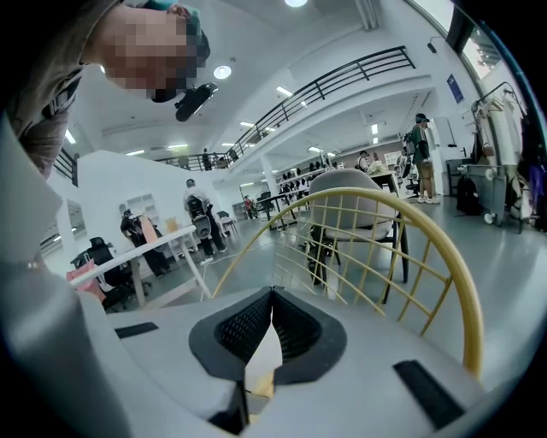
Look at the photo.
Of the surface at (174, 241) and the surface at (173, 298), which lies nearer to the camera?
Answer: surface at (173, 298)
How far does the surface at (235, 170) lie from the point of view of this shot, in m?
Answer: 5.46
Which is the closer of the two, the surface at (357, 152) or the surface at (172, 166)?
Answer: surface at (172, 166)
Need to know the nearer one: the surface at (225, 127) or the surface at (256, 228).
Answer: surface at (256, 228)
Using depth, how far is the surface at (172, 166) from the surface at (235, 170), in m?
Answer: 2.86
